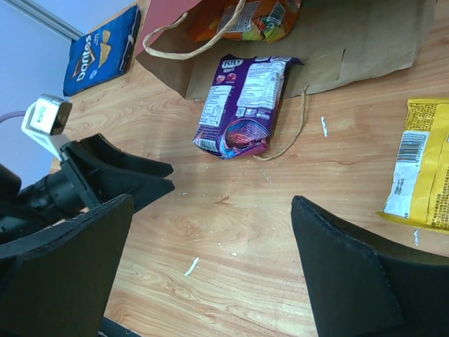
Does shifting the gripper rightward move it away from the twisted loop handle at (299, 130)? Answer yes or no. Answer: No.
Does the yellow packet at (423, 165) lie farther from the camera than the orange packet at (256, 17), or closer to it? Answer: Closer.
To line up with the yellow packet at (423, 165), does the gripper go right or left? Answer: Right.
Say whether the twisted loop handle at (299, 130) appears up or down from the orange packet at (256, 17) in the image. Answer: Down.
